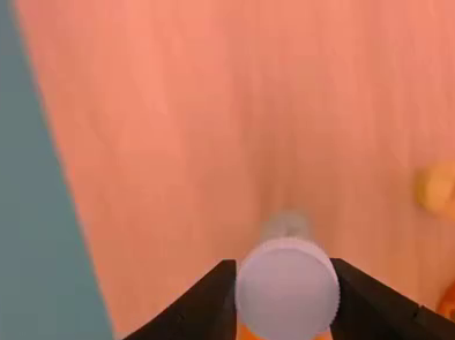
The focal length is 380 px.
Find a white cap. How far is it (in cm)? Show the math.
Pixel: (285, 276)
Edges: (236, 291), (338, 291)
Apparent span = 338 - 236 = 102 px
Real span ~ 2.5 cm
Distance from the camera = focal length * real span / apparent span = 380 * 2.5 / 102 = 9.3 cm
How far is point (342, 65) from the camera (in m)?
0.149
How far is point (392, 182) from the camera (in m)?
0.158
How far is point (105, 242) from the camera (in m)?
0.160
